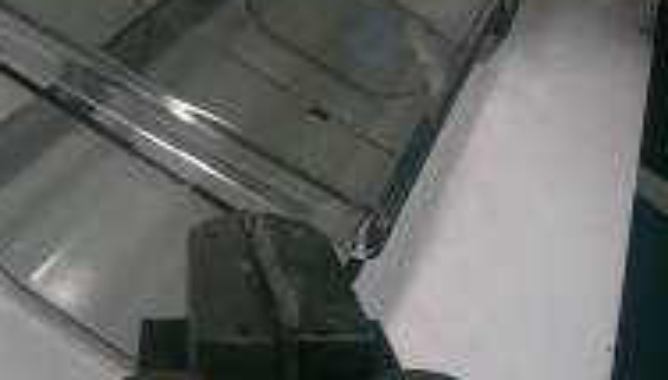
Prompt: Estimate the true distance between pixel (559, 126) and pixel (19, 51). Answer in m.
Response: Estimated: 0.197 metres.

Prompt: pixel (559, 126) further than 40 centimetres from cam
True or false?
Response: false

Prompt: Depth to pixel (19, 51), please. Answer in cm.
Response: About 10.5 centimetres from the camera.

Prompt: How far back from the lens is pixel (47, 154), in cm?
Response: I'd say 11.1 centimetres.

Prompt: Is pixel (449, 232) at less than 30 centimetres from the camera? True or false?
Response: true

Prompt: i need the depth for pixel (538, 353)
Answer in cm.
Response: About 18.5 centimetres.

